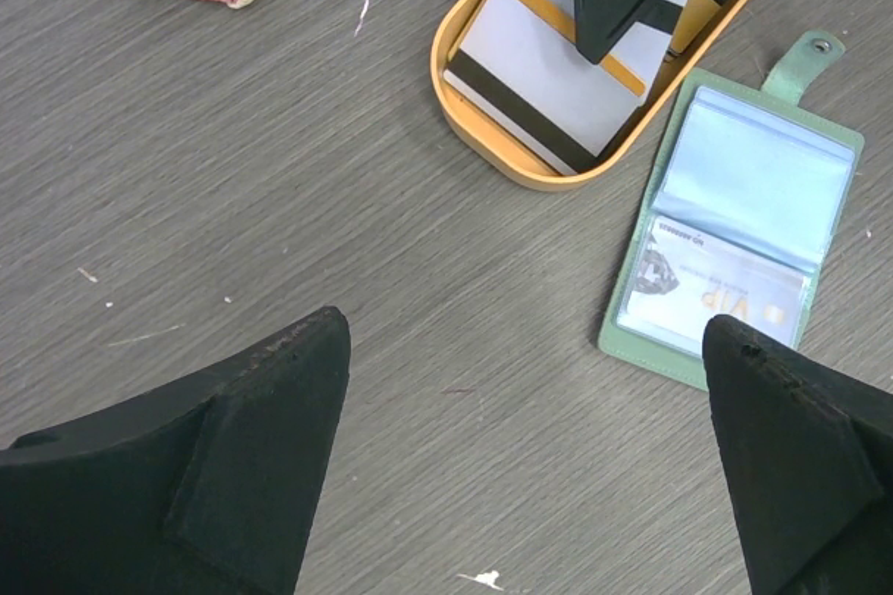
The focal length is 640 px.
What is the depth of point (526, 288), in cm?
32.4
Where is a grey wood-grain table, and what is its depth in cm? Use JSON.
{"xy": [206, 184], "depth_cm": 31.3}
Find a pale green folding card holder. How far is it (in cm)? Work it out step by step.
Location: (735, 228)
Edges: (683, 384), (792, 47)
Apparent size = sqrt((792 - 683)^2 + (384 - 47)^2) = 354 px
Actual size ≈ 18.1 cm
Depth = focal length * actual size / apparent size = 640 * 18.1 / 354 = 32.7 cm
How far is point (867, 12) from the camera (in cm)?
35.0
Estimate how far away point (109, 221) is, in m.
0.308
